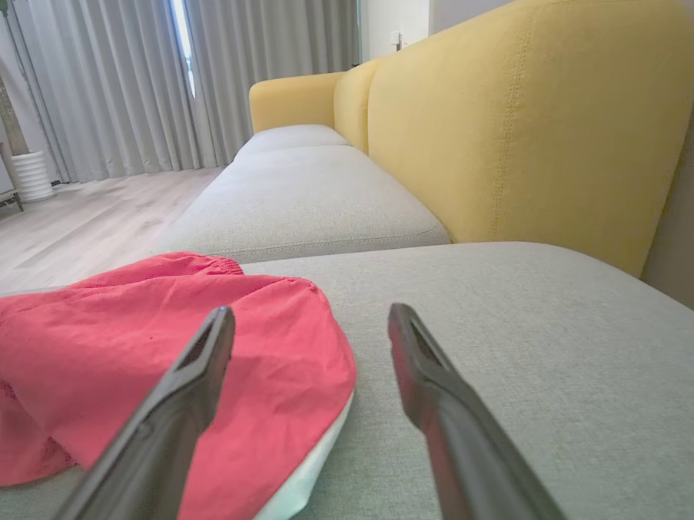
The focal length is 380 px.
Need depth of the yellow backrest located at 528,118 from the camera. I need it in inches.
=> Approx. 22.8 inches.
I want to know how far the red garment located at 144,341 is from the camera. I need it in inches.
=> Approx. 7.8 inches.
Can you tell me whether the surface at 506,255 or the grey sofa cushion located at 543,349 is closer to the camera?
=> The grey sofa cushion located at 543,349.
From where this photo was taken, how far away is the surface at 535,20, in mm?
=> Approx. 561 millimetres.
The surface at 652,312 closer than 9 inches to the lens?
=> No.
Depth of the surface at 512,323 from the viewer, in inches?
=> Approx. 12.9 inches.
